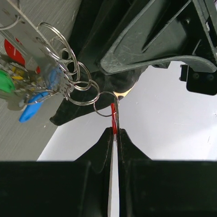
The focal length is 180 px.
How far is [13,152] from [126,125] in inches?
15.92

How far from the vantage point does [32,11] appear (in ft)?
1.110

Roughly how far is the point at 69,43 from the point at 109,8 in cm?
38.1

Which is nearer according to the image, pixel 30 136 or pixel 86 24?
pixel 86 24

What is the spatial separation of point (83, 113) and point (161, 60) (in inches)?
13.44

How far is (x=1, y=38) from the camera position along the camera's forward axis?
309 millimetres

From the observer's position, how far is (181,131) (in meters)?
0.693

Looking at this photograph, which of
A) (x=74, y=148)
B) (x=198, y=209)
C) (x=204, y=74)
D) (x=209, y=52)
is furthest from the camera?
(x=74, y=148)

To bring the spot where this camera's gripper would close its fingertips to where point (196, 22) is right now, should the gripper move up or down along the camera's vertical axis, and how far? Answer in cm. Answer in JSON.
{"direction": "up", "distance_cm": 8.6}

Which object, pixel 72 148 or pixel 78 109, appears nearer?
pixel 78 109

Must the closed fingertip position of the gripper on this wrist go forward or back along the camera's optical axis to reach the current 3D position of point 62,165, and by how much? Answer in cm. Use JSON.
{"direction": "back", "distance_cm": 11.5}

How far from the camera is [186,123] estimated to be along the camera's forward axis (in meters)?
0.700

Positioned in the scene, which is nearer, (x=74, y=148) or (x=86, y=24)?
(x=86, y=24)

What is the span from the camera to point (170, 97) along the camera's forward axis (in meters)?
0.737

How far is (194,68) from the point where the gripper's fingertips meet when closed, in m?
0.109

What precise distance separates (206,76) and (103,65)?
0.149 metres

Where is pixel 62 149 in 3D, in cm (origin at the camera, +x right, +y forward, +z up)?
(-18.1, 71.9, -16.4)

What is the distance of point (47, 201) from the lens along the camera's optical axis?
0.030 metres

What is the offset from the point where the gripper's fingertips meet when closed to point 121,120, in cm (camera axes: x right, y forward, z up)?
(5.0, 57.9, -3.0)

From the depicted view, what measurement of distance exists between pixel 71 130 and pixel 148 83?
1.243 feet

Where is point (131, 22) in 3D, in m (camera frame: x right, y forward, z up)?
(0.015, 0.113, 0.055)

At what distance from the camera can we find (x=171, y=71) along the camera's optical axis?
2.521 ft

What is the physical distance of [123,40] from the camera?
0.382 ft

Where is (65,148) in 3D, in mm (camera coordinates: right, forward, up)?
(-172, 719, -162)

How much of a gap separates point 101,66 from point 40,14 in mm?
321

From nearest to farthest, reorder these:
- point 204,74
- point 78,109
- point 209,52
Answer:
point 209,52
point 204,74
point 78,109

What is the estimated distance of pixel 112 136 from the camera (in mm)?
123
